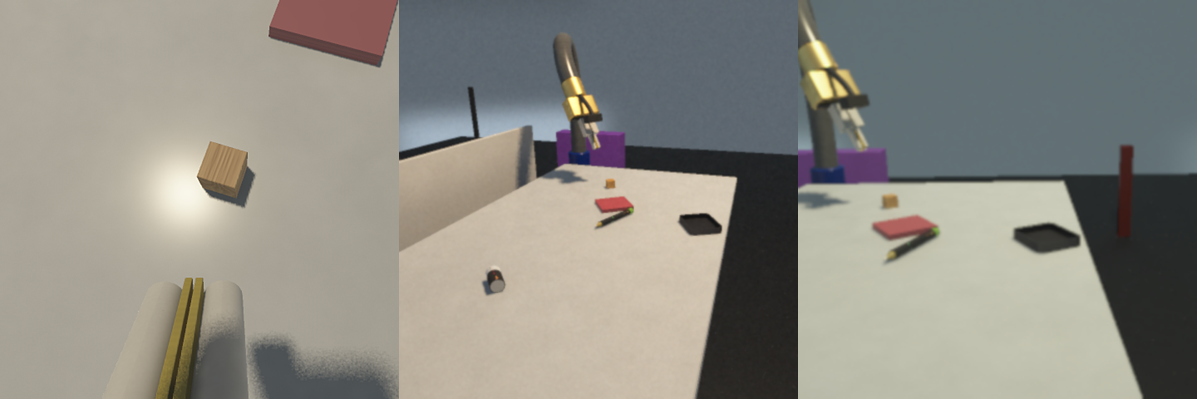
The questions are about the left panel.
[request] How much should the hand move in the plane perpendicular to the gripper's axis to point right at the tile seen at (x=336, y=26)?
[reply] right 8.7 centimetres and up 9.8 centimetres
[request] Need the left-right offset of the cube seen at (x=223, y=169) wrt the fingertips.
[reply] right 0.5 centimetres
[request] How far must the end effector move forward until its tips are level with the tile seen at (x=336, y=26)?
[reply] about 18.1 centimetres
